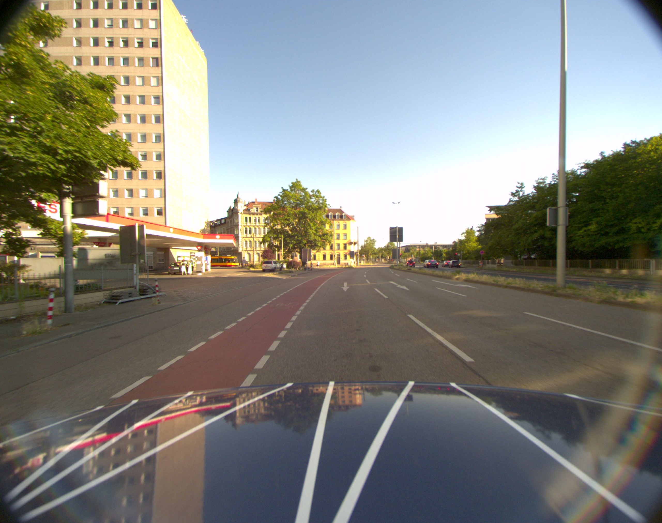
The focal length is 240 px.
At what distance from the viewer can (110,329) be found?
6.24 meters

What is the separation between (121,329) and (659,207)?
30.4 m

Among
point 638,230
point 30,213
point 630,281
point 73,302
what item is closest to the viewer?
point 73,302

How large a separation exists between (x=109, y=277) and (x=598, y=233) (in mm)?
34380

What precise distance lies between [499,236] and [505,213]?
3.07 meters

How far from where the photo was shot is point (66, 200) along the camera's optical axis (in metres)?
7.19

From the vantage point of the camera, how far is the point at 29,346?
5.02 metres

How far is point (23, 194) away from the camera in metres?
6.13

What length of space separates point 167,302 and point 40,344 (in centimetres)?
467

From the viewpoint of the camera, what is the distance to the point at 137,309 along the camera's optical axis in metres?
8.49

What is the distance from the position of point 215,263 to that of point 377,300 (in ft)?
227

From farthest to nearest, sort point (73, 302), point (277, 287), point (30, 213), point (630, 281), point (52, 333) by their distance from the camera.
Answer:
point (630, 281) > point (277, 287) > point (30, 213) > point (73, 302) > point (52, 333)

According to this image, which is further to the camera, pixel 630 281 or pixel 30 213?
pixel 630 281

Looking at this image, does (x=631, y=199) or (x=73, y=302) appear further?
(x=631, y=199)

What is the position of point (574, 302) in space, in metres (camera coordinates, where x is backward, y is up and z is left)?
(-7.92, -1.38, -8.23)

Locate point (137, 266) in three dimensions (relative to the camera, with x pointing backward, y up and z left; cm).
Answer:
(-968, -21, 797)

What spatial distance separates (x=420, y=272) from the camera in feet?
78.4

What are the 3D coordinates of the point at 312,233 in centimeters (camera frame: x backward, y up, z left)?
(-4103, 483, 328)

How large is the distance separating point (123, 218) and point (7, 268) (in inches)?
282

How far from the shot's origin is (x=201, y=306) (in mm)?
9245

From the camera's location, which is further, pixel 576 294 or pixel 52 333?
pixel 576 294

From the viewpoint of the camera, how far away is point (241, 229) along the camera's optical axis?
248ft

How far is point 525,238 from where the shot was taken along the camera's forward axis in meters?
26.2
